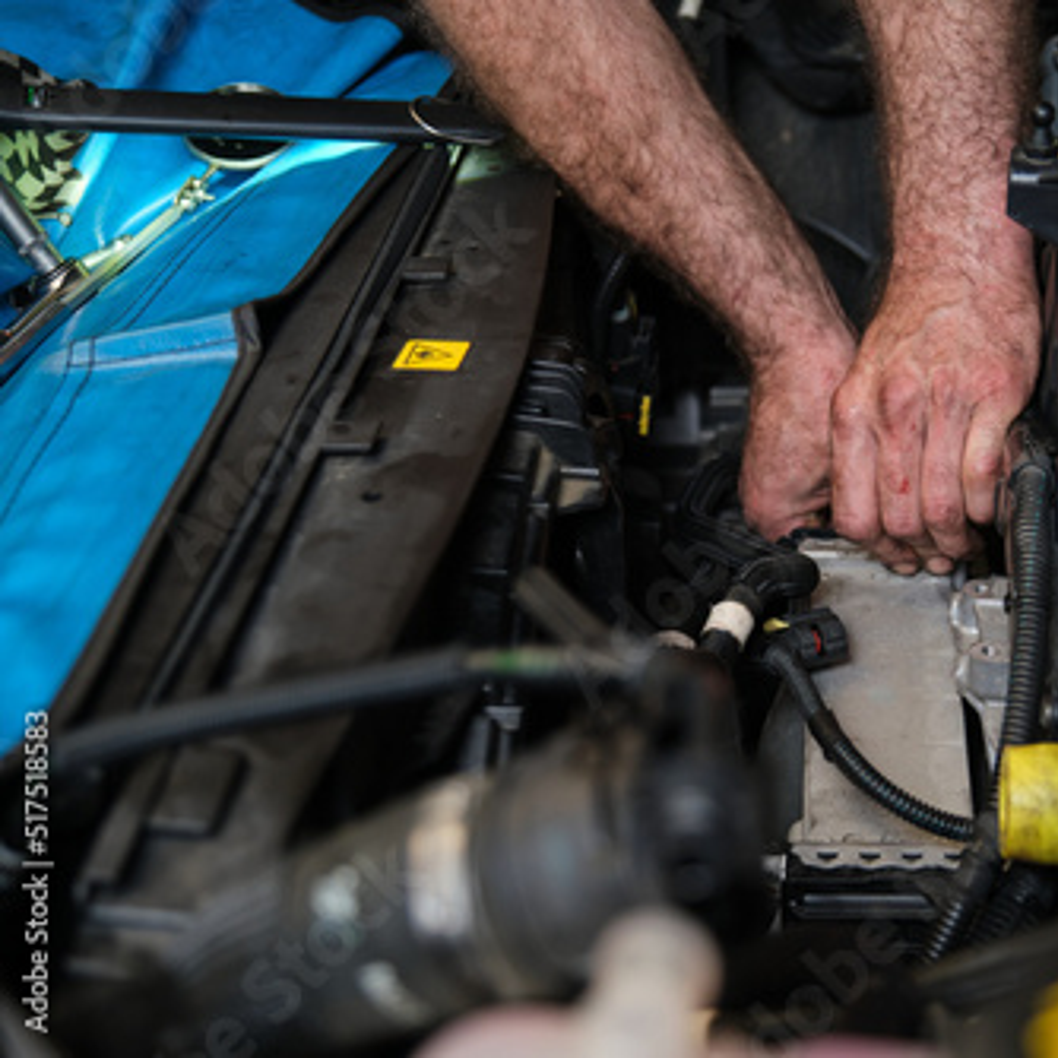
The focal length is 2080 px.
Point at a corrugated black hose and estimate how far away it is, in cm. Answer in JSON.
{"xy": [1018, 685], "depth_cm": 97.4}
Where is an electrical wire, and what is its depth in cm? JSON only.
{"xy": [337, 698], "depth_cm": 74.4}
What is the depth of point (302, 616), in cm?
86.6
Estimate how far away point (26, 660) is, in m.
0.85
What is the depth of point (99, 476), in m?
0.96
